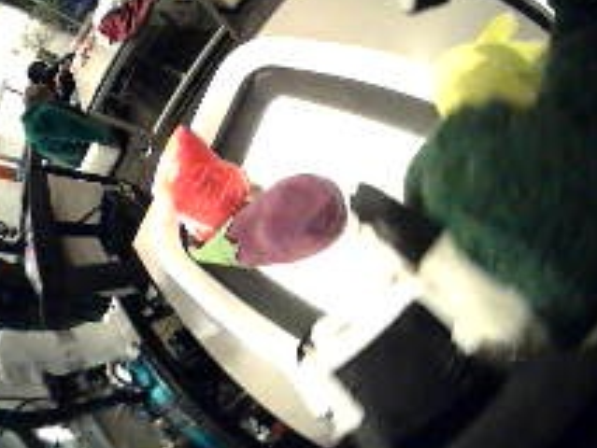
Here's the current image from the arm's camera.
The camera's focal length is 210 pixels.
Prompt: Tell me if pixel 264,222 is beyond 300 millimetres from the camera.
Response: No.

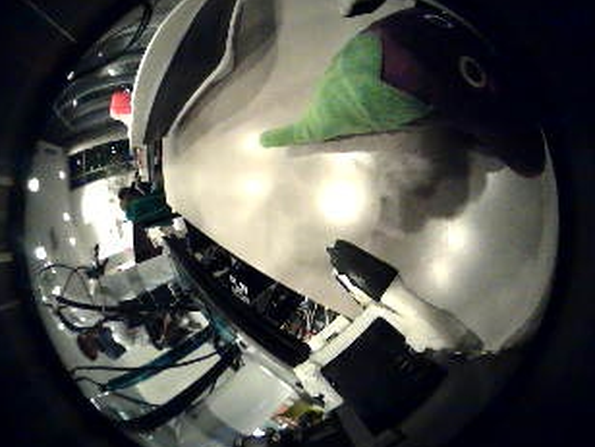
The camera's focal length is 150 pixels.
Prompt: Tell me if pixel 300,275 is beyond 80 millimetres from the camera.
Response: Yes.

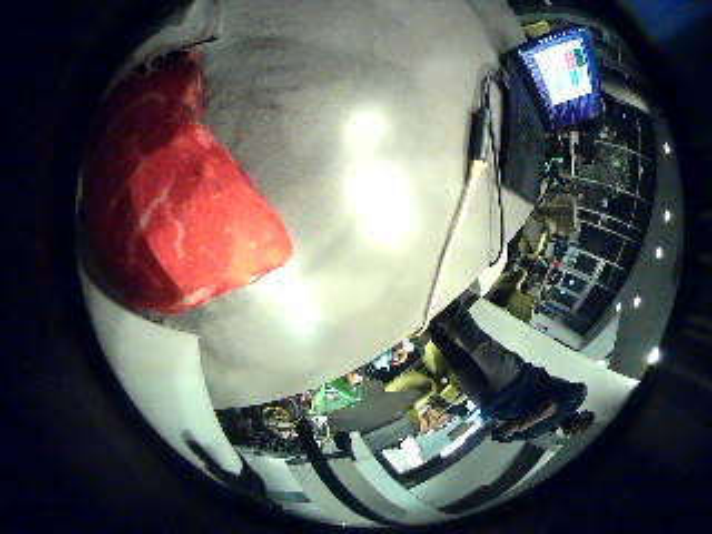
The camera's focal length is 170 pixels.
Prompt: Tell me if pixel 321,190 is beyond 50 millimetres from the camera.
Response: Yes.

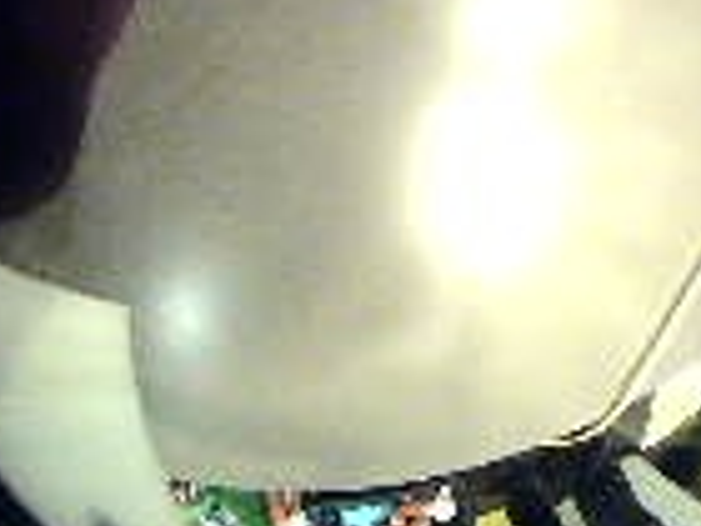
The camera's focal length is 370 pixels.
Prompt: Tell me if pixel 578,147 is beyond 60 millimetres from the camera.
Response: Yes.

